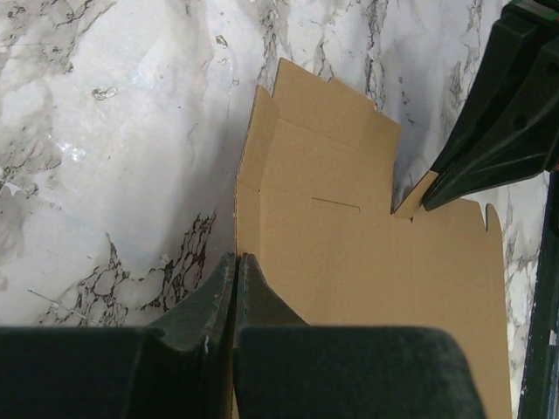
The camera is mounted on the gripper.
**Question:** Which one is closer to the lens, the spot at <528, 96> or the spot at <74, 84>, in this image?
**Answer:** the spot at <74, 84>

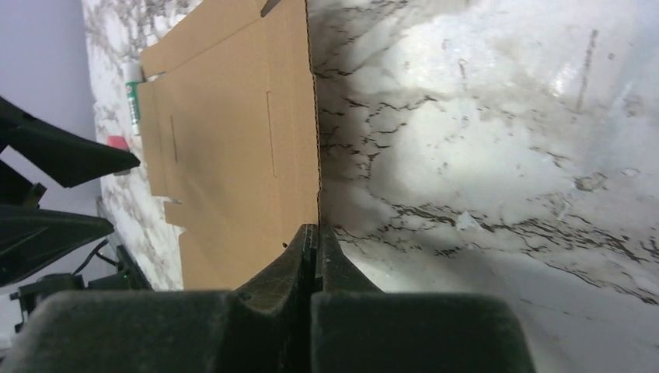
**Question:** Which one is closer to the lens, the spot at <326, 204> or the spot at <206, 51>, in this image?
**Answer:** the spot at <326, 204>

